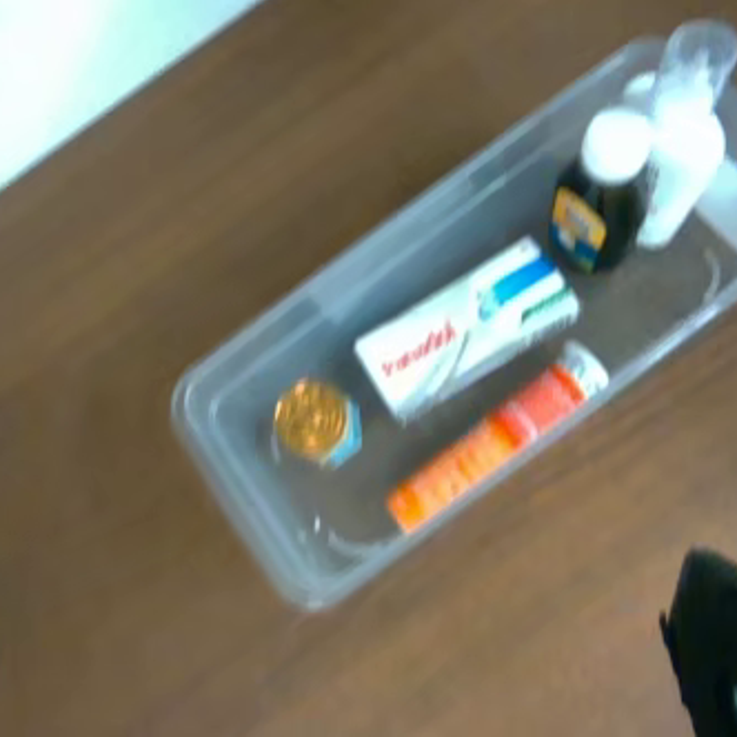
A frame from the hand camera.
Q: Distance between end-effector fingertips and the container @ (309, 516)?
A: 342 mm
